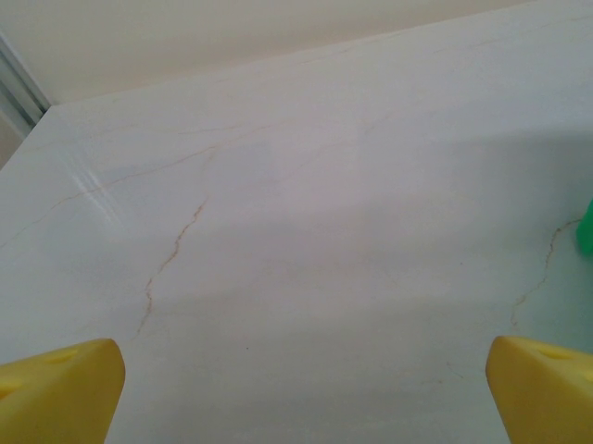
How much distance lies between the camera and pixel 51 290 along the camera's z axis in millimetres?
221

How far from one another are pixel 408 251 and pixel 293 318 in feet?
0.232

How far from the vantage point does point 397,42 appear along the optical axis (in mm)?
368

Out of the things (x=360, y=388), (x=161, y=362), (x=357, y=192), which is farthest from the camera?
(x=357, y=192)

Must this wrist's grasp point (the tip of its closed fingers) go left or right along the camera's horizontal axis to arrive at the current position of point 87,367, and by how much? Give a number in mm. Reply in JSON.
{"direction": "left", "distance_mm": 49}

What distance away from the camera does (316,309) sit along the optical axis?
181 mm

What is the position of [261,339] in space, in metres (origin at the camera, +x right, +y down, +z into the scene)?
(-0.017, 0.057, 0.175)

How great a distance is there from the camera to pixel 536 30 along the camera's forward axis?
0.334 metres

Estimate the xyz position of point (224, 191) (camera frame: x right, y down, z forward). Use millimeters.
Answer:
(-51, -21, 256)

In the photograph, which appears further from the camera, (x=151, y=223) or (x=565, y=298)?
(x=151, y=223)

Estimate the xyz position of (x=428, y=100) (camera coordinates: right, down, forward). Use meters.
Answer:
(0.104, -0.096, 0.288)

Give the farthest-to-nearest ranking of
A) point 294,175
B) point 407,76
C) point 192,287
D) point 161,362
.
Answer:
point 407,76
point 294,175
point 192,287
point 161,362

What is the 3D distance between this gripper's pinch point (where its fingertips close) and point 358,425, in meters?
0.071

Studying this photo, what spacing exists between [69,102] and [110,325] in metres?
0.381

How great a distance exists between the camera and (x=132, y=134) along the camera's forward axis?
1.106 ft

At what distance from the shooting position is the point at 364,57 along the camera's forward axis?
35.8 cm

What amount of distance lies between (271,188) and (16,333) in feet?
0.563

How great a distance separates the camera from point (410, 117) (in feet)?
0.909

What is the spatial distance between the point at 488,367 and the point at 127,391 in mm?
155

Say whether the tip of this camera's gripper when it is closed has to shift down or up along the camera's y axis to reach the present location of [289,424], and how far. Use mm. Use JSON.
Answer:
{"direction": "down", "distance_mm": 48}

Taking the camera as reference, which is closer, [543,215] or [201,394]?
[201,394]

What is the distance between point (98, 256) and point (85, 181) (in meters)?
0.096

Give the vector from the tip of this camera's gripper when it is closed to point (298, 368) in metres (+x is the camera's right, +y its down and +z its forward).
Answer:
(-0.001, 0.031, 0.069)

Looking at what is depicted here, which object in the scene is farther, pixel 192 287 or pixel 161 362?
pixel 192 287

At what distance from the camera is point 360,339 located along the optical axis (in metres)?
0.167

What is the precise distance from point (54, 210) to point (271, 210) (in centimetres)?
17.5

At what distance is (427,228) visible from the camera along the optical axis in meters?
0.202
